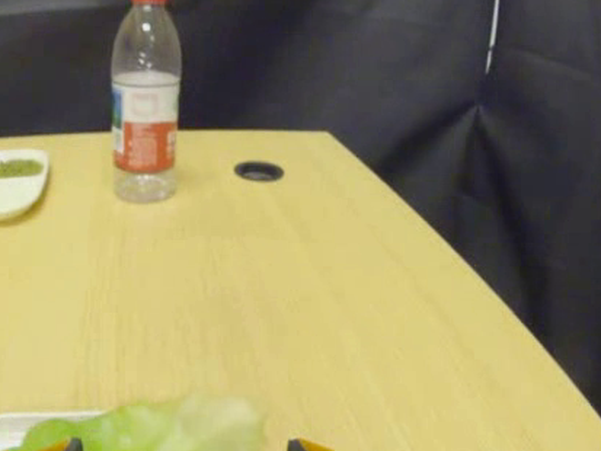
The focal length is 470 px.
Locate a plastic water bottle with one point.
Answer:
(146,93)

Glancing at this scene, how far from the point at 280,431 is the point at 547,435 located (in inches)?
6.86

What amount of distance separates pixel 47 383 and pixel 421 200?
0.83 meters

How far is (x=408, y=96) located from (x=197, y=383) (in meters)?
0.74

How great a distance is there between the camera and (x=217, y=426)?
0.681ft

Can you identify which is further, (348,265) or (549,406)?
(348,265)

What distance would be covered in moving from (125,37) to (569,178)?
2.250 ft

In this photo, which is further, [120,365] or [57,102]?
[57,102]

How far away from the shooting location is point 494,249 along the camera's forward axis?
0.84m

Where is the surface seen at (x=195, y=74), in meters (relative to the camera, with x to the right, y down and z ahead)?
(-0.163, -0.287, 0.724)

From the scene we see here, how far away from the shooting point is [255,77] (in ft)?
2.50

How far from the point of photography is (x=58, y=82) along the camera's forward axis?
63.8 cm

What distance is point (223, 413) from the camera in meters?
0.22

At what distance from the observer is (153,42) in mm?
367

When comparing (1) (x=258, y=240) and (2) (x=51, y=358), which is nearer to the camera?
(2) (x=51, y=358)

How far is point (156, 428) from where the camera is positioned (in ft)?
0.64

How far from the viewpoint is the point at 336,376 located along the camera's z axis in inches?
10.77

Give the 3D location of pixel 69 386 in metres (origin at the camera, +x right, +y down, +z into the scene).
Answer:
(-0.127, 0.105, 0.226)
